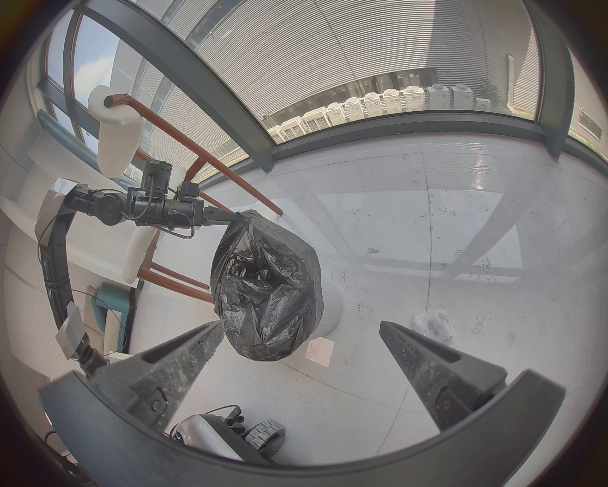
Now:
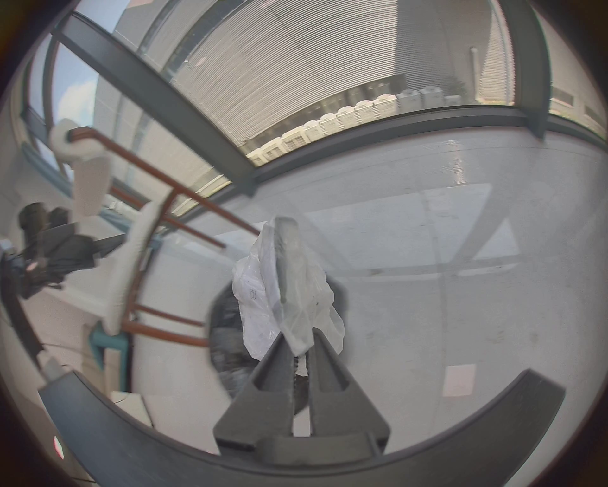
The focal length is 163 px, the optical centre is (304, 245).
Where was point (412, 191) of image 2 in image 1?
[424, 187]
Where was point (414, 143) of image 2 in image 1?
[435, 140]
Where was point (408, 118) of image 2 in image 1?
[434, 115]
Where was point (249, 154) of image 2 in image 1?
[269, 130]
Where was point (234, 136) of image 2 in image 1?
[255, 110]
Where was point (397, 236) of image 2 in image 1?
[401, 229]
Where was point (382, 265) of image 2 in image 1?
[381, 253]
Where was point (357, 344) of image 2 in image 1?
[347, 323]
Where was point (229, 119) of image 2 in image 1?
[253, 93]
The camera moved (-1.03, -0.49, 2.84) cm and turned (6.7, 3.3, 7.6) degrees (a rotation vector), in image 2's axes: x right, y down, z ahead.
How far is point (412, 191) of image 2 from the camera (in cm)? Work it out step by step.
Same point in image 1: (424, 187)
Lens distortion: too large to triangulate
Estimated depth ≈ 43.2 cm
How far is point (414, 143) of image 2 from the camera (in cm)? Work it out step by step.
Same point in image 1: (435, 140)
Lens distortion: too large to triangulate
Estimated depth ≈ 49.0 cm
